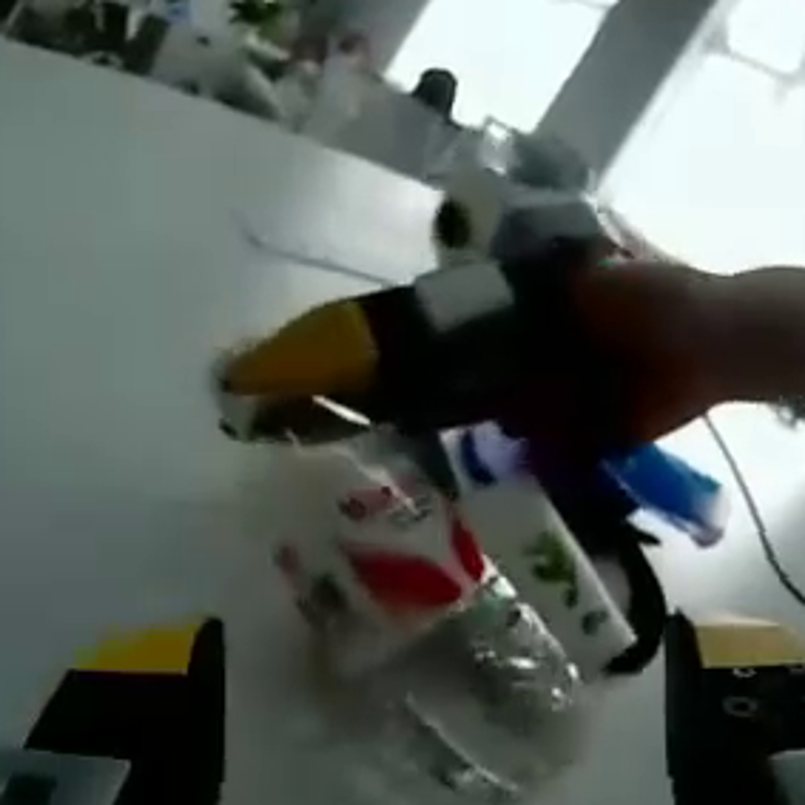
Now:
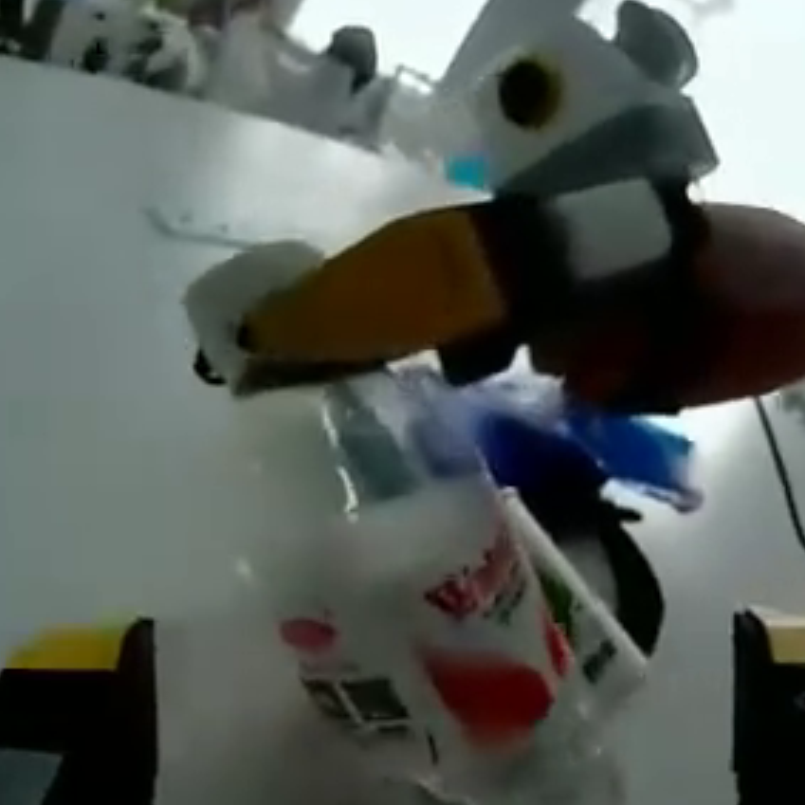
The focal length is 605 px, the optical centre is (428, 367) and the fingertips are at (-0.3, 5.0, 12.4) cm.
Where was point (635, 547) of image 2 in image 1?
[650, 568]
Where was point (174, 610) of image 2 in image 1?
[237, 606]
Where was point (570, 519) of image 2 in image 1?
[598, 539]
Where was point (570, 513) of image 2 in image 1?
[598, 534]
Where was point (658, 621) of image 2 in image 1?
[659, 634]
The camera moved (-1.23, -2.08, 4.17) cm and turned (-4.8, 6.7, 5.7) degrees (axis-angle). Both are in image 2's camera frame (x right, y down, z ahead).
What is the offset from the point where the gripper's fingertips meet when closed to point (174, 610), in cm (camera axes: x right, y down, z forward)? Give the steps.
Match in image 1: (237, 606)
Lens distortion: too large to triangulate
Depth by eye ≈ 17.3 cm
Right of the camera ≈ -8.3 cm
Down from the camera ≈ 7.9 cm
Offset = (right, down, depth) - fingertips = (-8.3, 7.9, 17.3) - (-0.3, 5.0, 12.4) = (-8.0, 2.9, 4.9) cm
Between the fingers? no
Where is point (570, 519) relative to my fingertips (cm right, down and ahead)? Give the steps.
Match in image 1: (598, 539)
Lens distortion: small
With the camera's turn undone = (598, 539) rotated by (4.8, -6.7, -5.7) degrees = (534, 468)
Shift in y = 468 - 519 = -51 px
Pixels from centre = 468 - 367 = 101 px
Depth = (focal length · move down - pixels from centre · move ahead) / shift = (605 · (-2.08) - 101 · 4.17) / (-51) = (-1258.4 - 421.17) / (-51) = -1679.57 / (-51) = 32.9 cm
Right of the camera ≈ 8.1 cm
Down from the camera ≈ 8.6 cm
Offset = (right, down, depth) - fingertips = (8.1, 8.6, 32.9) - (-0.3, 5.0, 12.4) = (8.4, 3.6, 20.5) cm
Between the fingers? no
